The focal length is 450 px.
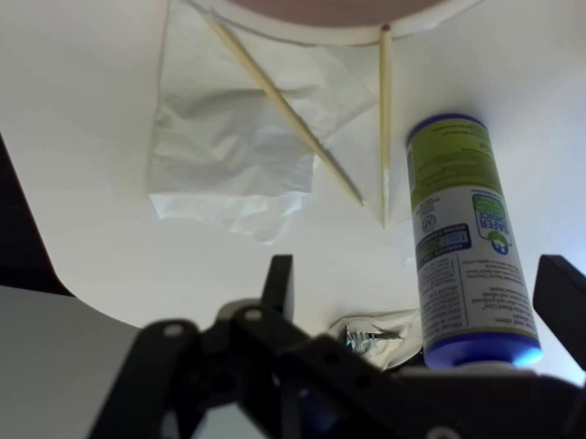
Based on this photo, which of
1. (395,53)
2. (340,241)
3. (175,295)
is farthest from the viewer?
(175,295)

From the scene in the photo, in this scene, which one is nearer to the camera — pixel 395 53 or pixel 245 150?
pixel 395 53

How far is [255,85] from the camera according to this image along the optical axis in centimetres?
23.8

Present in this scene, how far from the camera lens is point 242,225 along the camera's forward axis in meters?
0.36

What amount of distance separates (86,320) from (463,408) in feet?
7.32

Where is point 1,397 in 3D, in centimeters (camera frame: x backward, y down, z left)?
(-180.8, 68.4, 110.9)

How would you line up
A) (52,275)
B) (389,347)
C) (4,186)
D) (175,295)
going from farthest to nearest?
(52,275) > (4,186) > (389,347) > (175,295)

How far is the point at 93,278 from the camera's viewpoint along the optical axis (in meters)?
0.46

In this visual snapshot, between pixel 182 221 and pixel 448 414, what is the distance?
1.027 feet

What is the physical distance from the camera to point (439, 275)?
204 millimetres

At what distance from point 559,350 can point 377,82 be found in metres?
0.50

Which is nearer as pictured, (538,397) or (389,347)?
(538,397)

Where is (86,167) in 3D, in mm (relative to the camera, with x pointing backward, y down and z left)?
(-317, -35, 139)

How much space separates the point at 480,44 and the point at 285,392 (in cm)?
19.5

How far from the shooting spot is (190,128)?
26.4 centimetres

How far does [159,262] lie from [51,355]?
1833 mm

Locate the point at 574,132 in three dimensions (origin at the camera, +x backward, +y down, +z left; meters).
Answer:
(-0.254, -0.052, -0.167)

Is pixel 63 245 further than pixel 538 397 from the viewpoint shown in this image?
Yes

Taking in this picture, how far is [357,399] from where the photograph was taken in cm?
7.9

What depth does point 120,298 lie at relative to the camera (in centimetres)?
49.9

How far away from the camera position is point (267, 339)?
0.10m

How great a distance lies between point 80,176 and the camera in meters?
0.33
